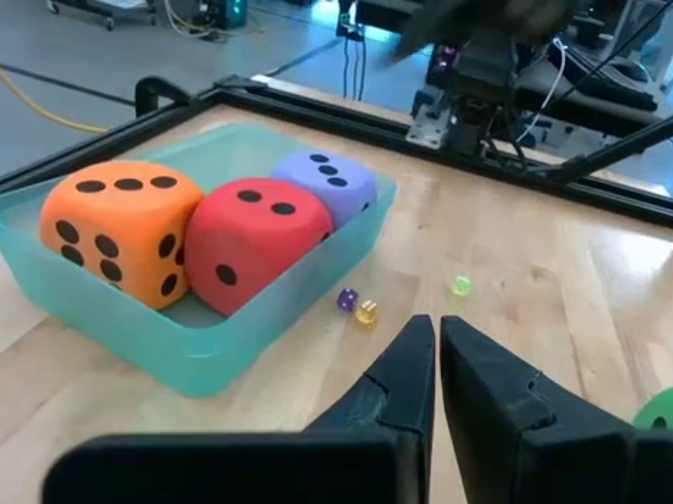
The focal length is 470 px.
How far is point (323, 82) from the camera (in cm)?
361.9
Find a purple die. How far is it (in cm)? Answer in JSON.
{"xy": [349, 295], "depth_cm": 37.3}
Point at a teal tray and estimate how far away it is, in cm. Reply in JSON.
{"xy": [192, 346], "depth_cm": 24.9}
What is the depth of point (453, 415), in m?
0.094
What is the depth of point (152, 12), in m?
4.295
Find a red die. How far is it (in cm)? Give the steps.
Position in the image: (260, 223)
Endpoints: (190, 279), (300, 189)
Size in pixels = √((300 - 190)² + (279 - 189)²) = 142 px
Actual size ≈ 9.9 cm
Depth = focal length · actual size / size in pixels = 470 · 9.9 / 142 = 32.8 cm
